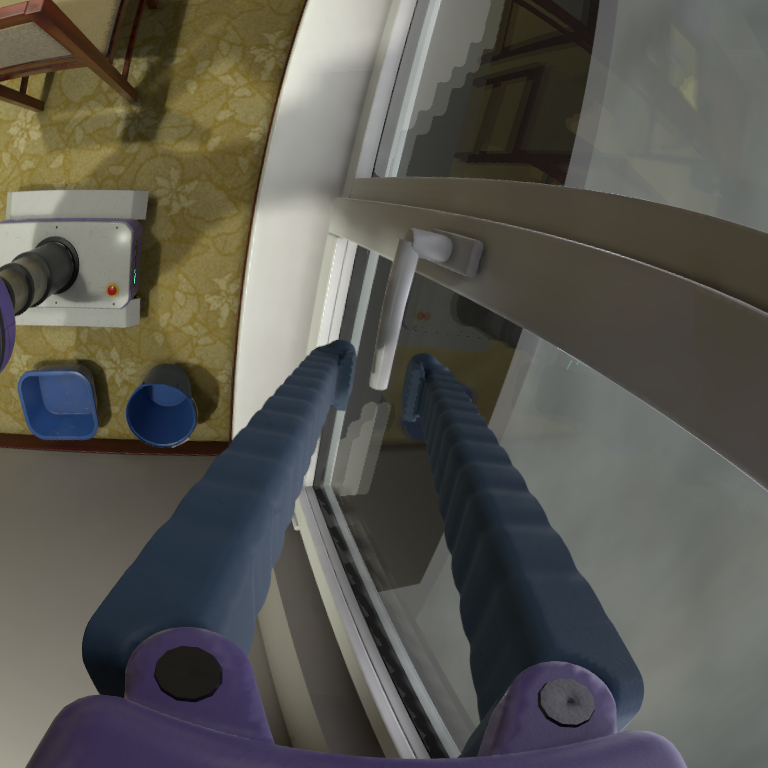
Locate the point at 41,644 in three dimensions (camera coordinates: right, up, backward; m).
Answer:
(-0.962, -0.732, -0.648)

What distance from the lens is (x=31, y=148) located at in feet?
2.876

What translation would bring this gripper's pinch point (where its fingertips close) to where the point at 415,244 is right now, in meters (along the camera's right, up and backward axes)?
(0.026, 0.097, 0.029)

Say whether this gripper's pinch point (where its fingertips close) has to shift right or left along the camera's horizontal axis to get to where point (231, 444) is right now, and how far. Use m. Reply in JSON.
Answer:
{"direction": "left", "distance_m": 0.044}

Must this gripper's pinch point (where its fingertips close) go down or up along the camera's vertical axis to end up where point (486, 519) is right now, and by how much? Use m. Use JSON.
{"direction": "down", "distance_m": 0.041}

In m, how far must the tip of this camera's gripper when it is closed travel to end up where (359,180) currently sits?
0.418

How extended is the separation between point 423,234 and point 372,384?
12.6cm

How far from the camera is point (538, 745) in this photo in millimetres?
33

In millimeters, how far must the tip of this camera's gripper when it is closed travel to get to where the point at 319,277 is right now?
418

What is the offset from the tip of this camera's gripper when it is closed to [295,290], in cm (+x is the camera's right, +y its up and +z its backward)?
(-15.8, 16.7, -40.0)

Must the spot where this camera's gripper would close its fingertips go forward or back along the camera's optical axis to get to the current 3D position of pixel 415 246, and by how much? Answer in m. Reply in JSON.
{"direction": "back", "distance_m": 0.028}

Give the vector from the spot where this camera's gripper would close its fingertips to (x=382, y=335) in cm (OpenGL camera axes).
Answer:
(0.3, 3.4, -0.3)

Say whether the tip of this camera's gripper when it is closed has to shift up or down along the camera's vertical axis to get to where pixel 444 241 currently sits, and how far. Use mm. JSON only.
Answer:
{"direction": "up", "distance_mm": 103}

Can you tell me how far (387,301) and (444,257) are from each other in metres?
0.055

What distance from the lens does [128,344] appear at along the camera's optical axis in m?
1.394

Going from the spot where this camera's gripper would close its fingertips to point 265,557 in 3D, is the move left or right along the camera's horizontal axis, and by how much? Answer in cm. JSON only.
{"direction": "left", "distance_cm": 2.5}

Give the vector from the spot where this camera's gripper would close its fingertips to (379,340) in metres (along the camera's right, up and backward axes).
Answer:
(0.000, 0.030, -0.006)

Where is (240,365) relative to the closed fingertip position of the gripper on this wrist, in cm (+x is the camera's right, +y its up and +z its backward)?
(-27.0, 3.2, -42.5)

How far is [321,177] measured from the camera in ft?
2.044
